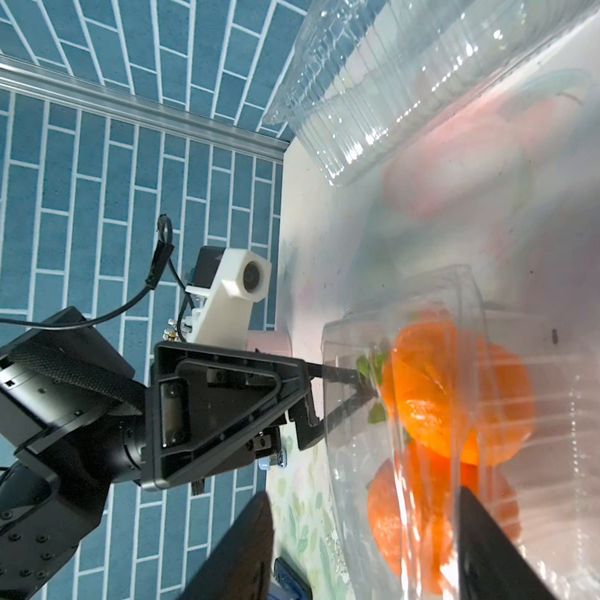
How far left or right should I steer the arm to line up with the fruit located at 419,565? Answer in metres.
Should be 0.022 m right.
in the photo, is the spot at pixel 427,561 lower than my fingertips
Yes.
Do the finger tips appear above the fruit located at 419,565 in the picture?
Yes.
